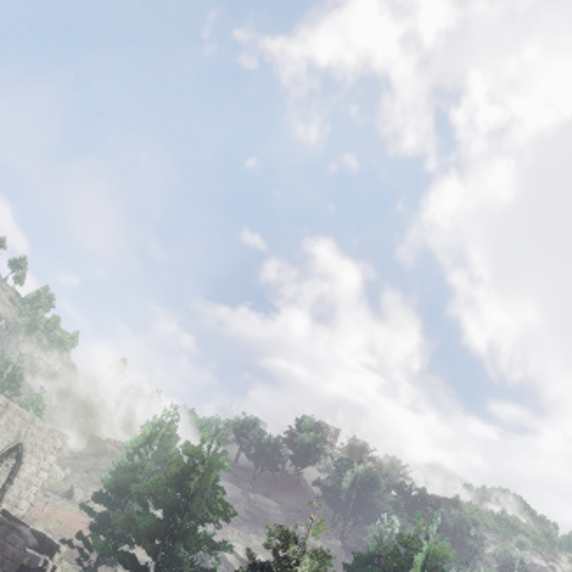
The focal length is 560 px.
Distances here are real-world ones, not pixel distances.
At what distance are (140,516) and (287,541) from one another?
27.4 feet

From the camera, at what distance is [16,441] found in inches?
1221

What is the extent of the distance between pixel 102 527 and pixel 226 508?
10.3 m

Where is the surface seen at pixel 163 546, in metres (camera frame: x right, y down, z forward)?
(-5.57, 11.14, 26.45)

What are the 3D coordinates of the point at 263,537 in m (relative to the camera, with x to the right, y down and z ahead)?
(-3.72, 33.50, 83.27)

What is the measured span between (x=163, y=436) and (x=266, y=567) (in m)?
29.3

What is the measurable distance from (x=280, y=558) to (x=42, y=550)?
49.8 ft

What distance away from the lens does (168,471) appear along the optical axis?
89.4 feet

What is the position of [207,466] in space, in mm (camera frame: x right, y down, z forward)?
(-3925, 8260, 28115)

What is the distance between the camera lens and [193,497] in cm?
2738

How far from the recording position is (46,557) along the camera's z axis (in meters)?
28.1

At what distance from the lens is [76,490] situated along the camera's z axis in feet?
225

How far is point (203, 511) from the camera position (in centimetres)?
2515

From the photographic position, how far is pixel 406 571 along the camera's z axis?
28.7 meters

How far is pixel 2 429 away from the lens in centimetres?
3020

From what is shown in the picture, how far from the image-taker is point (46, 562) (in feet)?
91.9
